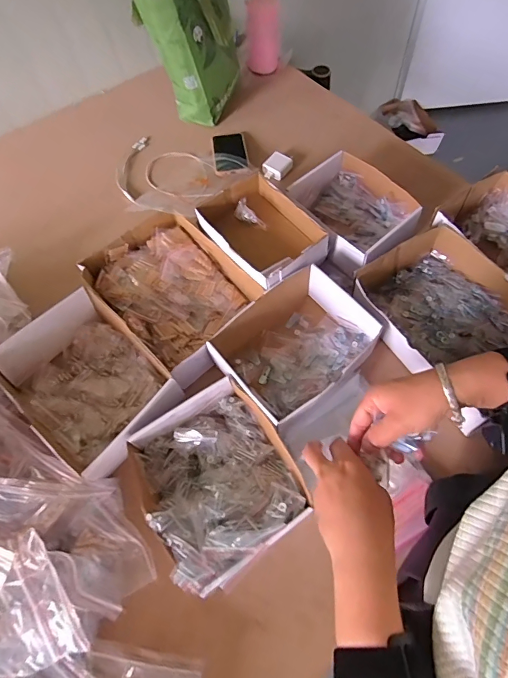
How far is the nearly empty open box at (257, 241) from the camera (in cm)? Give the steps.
Edge pixels: (225, 191), (305, 267)
True span ≈ 20.7 cm
Span in the image = √((305 − 225)² + (267 − 191)²) = 110 px
Focal length ≈ 410 px
Distance = focal length × true span / span in the image = 410 × 20.7 / 110 = 77.2 cm
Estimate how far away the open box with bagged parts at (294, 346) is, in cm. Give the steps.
Edge pixels: (245, 391), (354, 298)
True span ≈ 24.1 cm
Span in the image = √((354 − 245)² + (391 − 298)²) = 143 px
Distance = focal length × true span / span in the image = 410 × 24.1 / 143 = 69.1 cm
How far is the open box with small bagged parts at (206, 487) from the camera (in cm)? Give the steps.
Edge pixels: (160, 418), (252, 559)
True span ≈ 23.3 cm
Span in the image = √((252 − 160)² + (559 − 418)²) = 168 px
Distance = focal length × true span / span in the image = 410 × 23.3 / 168 = 56.9 cm
